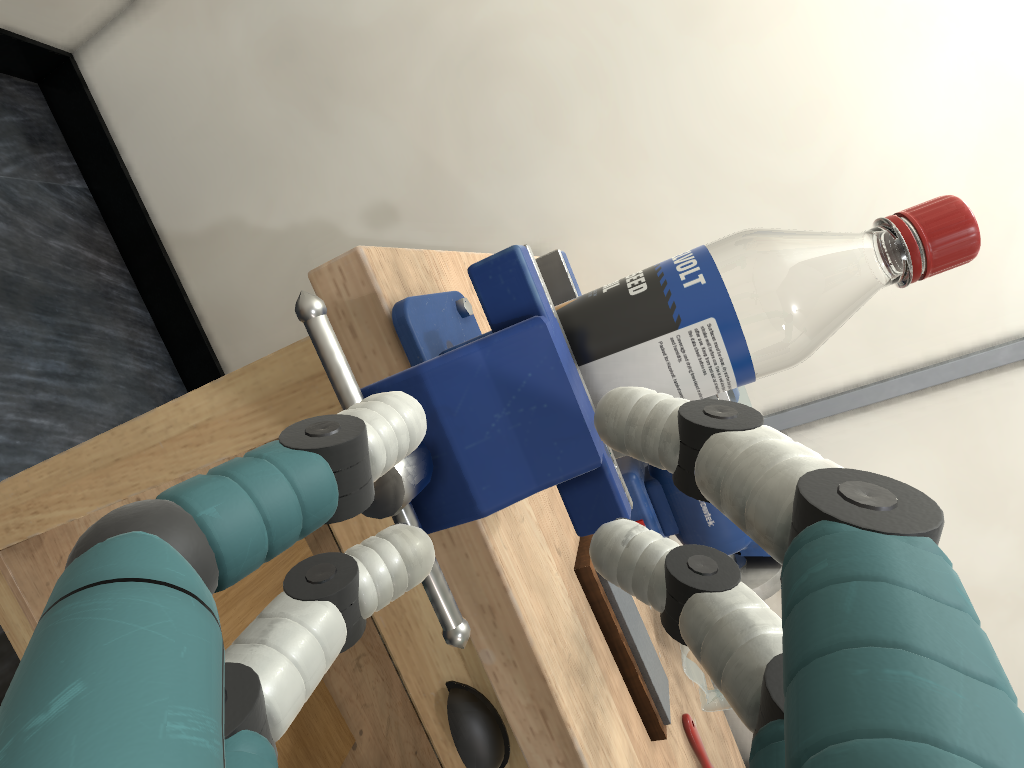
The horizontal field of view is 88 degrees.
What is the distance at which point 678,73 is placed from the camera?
2.783 feet

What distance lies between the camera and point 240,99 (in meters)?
1.050

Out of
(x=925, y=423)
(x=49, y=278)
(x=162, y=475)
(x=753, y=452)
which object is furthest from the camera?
(x=49, y=278)

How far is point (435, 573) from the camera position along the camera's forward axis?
22.6 cm

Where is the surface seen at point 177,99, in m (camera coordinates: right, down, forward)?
(-0.682, -0.580, 1.086)

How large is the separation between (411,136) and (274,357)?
2.220ft

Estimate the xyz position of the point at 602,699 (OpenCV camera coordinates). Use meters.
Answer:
(0.083, 0.289, 0.488)

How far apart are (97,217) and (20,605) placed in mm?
882

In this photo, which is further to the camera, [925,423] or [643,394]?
[925,423]

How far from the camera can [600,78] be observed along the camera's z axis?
0.878m

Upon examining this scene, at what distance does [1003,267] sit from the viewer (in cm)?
79.4

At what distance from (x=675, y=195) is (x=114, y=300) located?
3.807 feet

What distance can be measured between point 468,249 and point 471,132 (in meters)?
0.203

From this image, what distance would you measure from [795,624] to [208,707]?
62mm

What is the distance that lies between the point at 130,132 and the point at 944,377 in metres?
1.602

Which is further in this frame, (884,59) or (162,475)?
(884,59)

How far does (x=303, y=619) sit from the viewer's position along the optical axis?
0.350 feet

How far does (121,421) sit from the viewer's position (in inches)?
42.03

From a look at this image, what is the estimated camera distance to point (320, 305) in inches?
8.41

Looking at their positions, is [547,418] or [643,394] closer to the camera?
[643,394]

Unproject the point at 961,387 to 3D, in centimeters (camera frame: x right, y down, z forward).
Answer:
(70.9, 0.6, 84.1)

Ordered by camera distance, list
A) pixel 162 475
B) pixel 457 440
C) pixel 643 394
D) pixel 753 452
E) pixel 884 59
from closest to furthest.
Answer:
pixel 753 452
pixel 643 394
pixel 457 440
pixel 162 475
pixel 884 59

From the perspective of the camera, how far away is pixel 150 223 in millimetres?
1158
